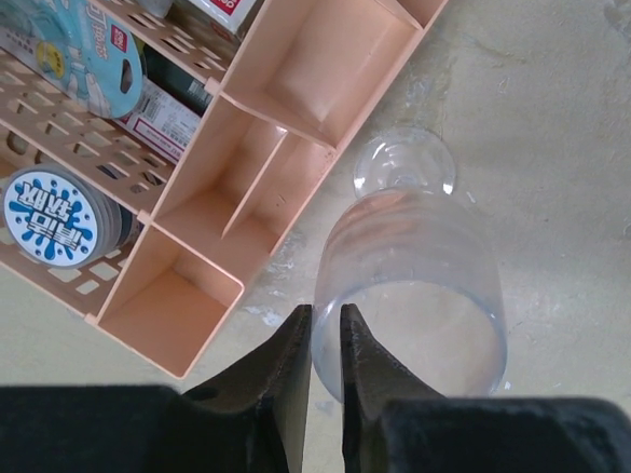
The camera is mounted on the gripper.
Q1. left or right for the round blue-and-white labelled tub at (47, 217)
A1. Left.

